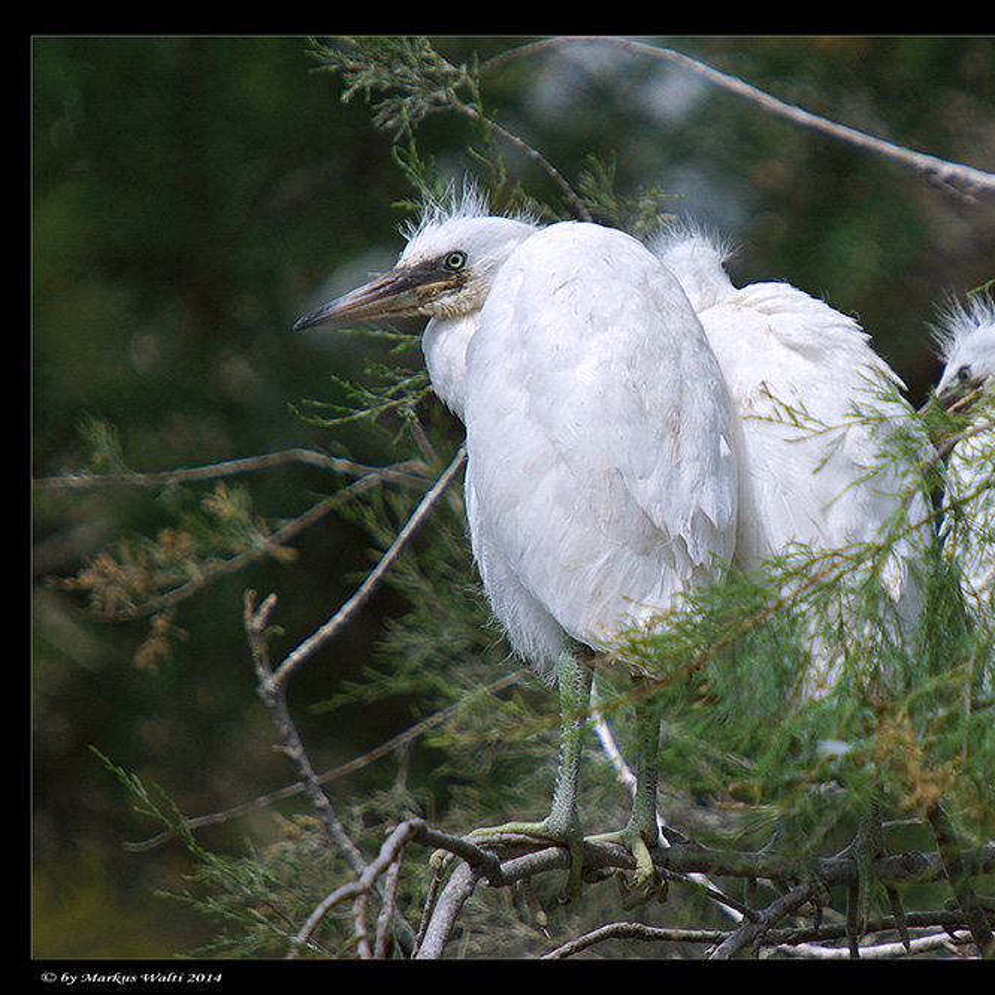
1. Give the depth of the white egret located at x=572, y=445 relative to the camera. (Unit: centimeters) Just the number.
78.1
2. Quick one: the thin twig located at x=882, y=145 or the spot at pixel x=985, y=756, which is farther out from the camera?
thin twig located at x=882, y=145
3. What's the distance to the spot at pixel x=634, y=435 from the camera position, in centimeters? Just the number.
77.5
